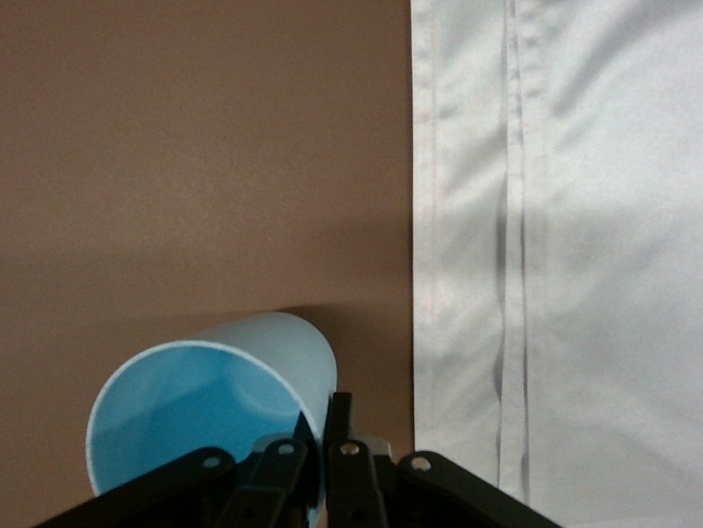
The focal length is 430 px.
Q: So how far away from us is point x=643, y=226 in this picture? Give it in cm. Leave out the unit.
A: 20.3
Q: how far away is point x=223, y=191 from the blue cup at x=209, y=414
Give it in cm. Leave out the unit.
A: 10.5
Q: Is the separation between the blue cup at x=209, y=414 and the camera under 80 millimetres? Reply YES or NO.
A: NO
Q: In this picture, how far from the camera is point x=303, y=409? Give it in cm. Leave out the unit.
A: 12.7
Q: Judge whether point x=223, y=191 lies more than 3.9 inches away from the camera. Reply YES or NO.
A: YES
